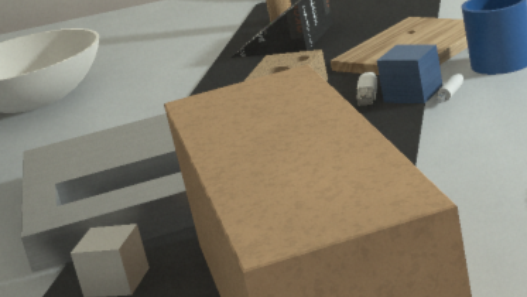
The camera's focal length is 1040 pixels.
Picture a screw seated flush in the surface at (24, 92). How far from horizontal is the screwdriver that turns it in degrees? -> 35
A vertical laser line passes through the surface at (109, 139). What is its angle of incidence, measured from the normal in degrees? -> 0
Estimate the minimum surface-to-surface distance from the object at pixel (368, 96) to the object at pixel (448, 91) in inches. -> 2
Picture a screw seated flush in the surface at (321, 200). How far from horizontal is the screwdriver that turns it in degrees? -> 90
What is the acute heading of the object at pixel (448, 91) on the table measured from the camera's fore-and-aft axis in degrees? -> 34
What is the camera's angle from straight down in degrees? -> 68
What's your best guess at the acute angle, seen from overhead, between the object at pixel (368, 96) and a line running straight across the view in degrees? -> 81
